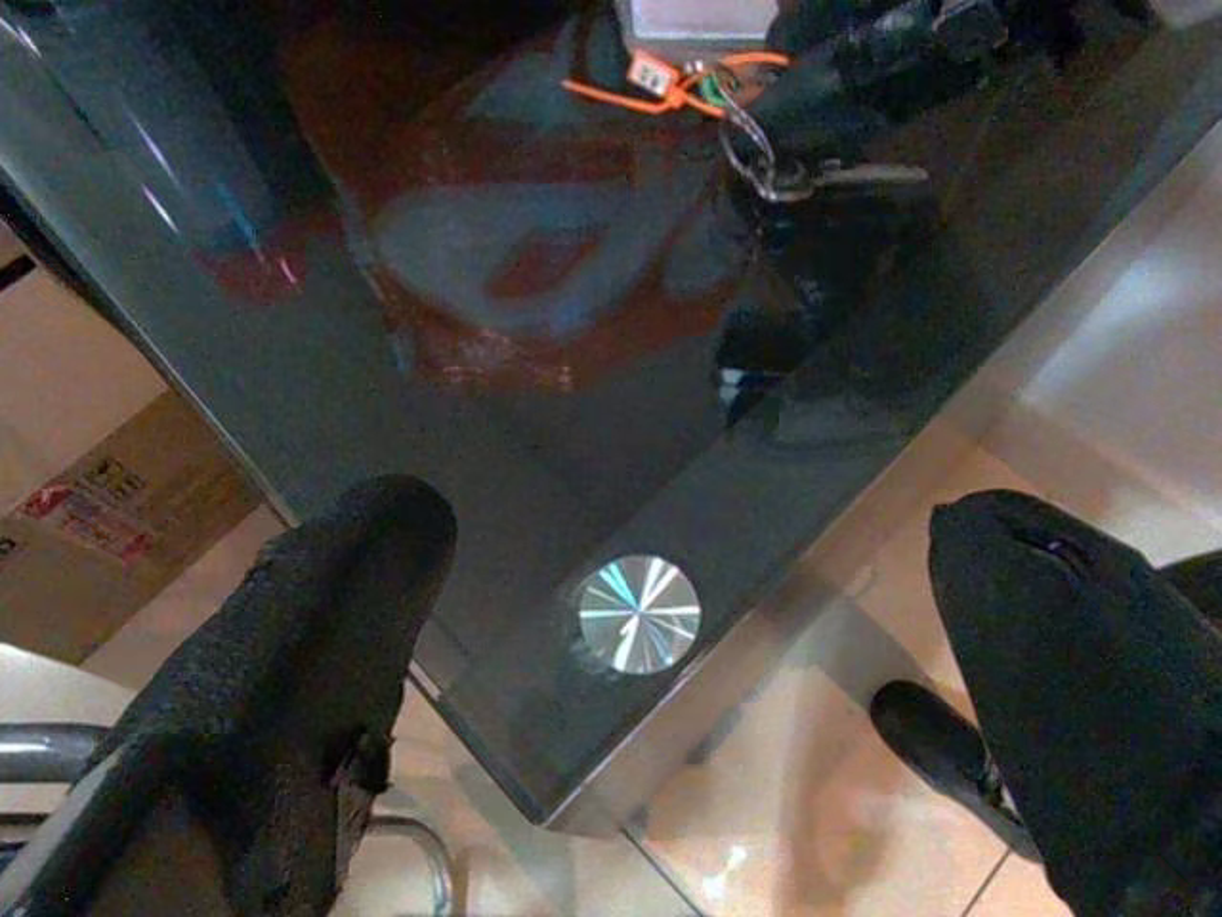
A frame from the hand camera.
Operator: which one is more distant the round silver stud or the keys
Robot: the keys
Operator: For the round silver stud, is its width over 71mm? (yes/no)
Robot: no
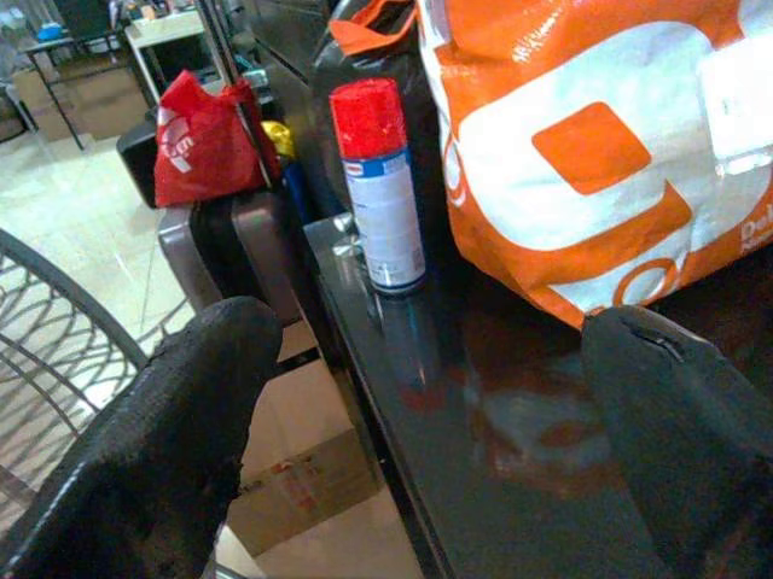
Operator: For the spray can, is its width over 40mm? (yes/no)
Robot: yes
